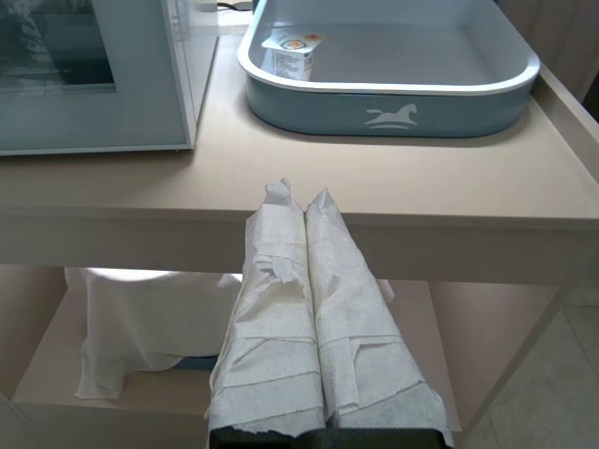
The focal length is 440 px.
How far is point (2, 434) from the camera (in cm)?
91.8
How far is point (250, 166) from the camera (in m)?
0.454
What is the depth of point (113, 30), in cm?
37.3
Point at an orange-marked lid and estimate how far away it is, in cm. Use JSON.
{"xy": [293, 53], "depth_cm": 50.6}
